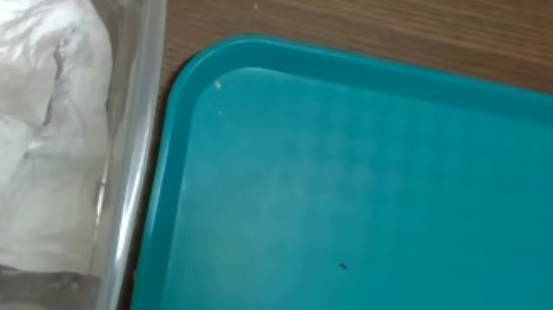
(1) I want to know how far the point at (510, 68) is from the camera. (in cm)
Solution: 36.0 cm
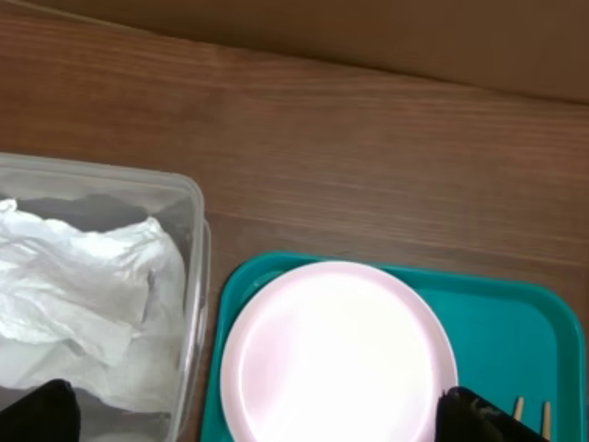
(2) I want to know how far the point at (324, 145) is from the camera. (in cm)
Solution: 46.8 cm
